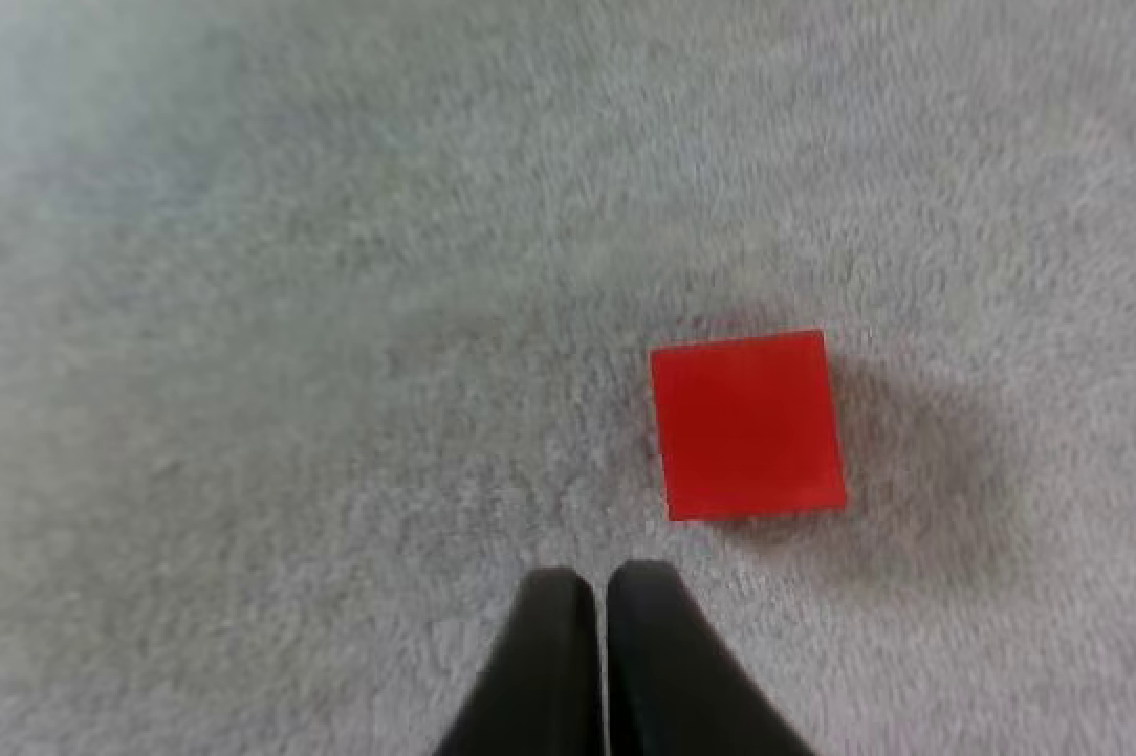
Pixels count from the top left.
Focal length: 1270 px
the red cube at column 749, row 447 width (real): 37 mm
